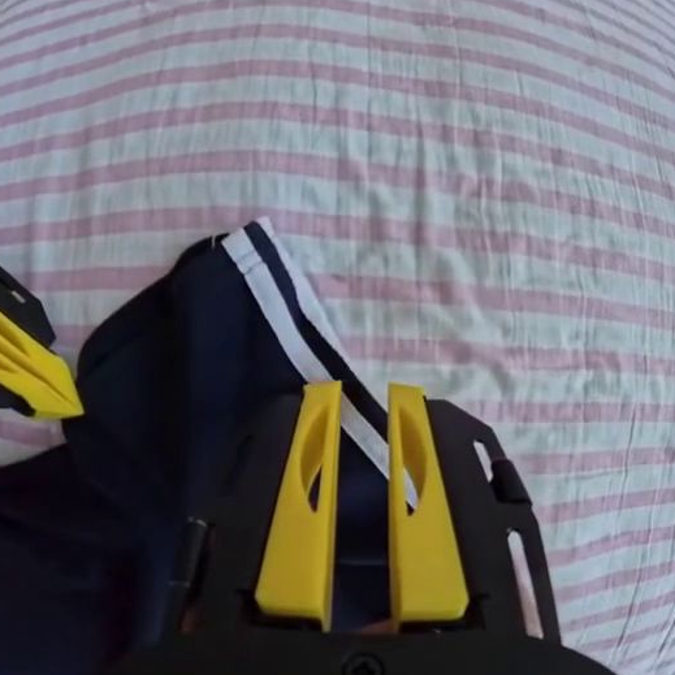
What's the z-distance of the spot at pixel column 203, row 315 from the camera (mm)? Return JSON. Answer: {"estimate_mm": 179}
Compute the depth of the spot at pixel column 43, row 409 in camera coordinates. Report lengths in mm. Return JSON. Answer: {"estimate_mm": 155}
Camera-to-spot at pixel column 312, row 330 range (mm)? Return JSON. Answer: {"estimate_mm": 189}
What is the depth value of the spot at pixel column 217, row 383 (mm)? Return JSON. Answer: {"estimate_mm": 179}
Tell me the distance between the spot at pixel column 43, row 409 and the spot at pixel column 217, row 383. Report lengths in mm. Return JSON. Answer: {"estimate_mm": 98}
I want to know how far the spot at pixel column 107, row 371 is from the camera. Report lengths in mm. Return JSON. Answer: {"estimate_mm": 183}
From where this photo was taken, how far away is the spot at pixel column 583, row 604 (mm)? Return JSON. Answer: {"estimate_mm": 182}
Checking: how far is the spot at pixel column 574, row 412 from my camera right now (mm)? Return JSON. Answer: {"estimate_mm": 194}
